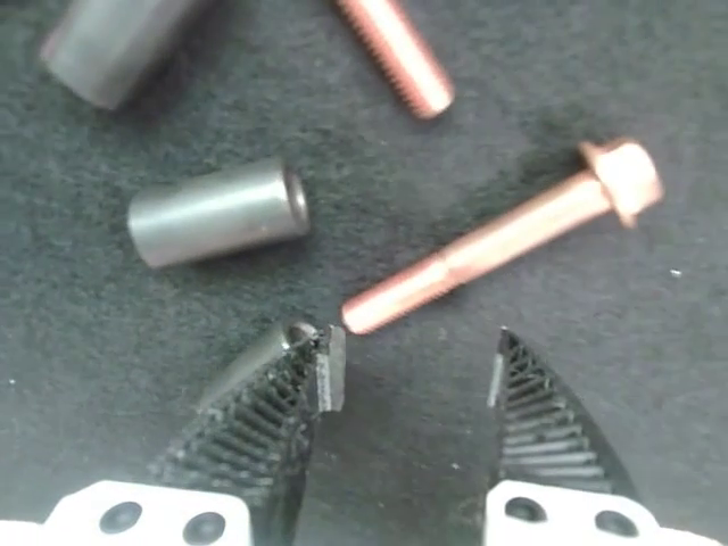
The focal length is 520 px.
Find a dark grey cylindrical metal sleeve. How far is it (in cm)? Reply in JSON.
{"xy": [221, 213], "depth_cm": 11.6}
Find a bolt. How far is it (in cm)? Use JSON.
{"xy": [407, 61], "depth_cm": 10.8}
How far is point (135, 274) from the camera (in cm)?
14.2
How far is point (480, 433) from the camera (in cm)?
15.8
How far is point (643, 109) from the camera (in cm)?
11.2
